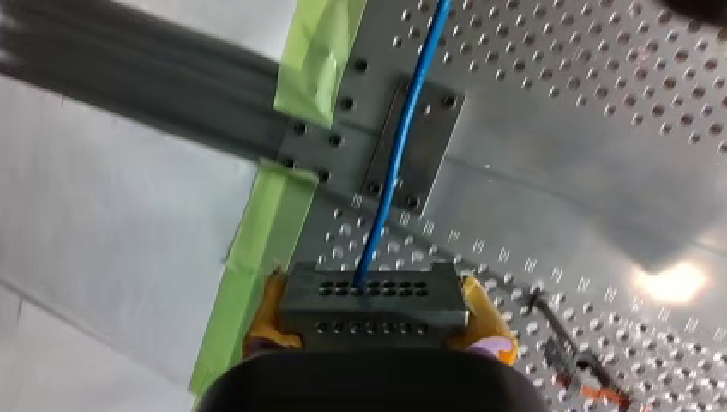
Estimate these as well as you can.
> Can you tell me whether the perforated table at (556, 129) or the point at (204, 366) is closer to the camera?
The perforated table at (556, 129)
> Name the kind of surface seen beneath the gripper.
A metal surface with many holes
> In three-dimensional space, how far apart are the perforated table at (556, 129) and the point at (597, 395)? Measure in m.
0.207 m
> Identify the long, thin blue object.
It is a blue cable or cord.
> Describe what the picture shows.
A wrist or gripper camera looks down on a perforated metal surface with strips of green tape, a small screwed-on plate, a dark block with rows of holes, and a blue cable running up from it.
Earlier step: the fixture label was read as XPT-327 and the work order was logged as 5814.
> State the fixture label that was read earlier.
The fixture label was XPT-327.
